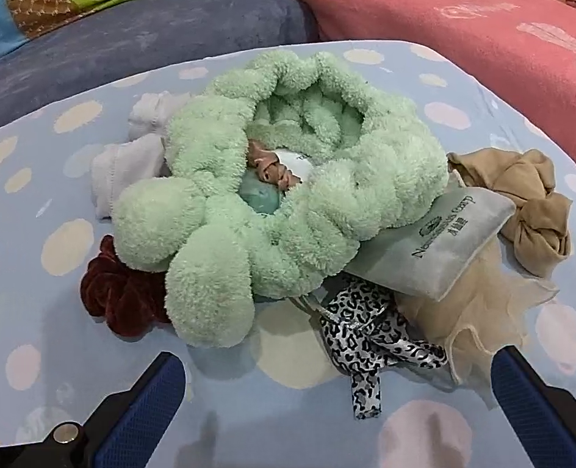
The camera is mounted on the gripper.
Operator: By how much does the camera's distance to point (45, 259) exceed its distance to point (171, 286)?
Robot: Around 9.6 cm deeper.
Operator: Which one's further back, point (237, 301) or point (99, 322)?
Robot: The farther one is point (99, 322).
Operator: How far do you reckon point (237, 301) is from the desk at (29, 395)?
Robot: The distance is about 15.1 cm.
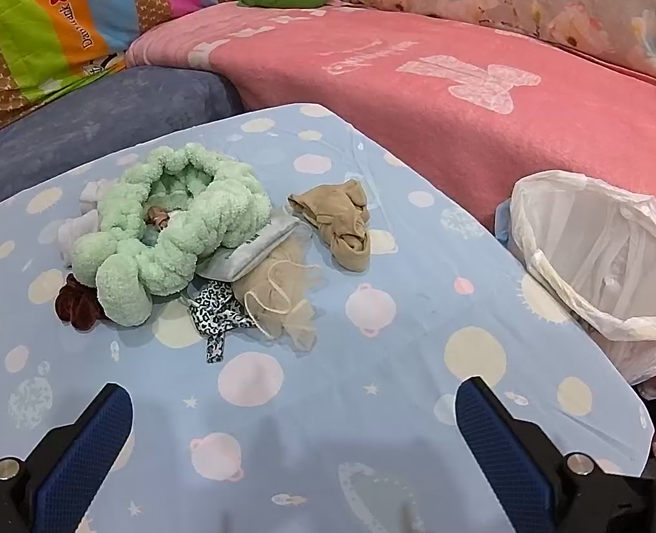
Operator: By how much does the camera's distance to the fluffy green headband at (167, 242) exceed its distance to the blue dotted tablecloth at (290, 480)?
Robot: Around 4.9 cm deeper.
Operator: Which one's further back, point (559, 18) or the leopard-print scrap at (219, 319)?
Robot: The farther one is point (559, 18).
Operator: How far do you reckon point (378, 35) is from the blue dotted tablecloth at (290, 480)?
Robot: The distance is about 90.0 cm.
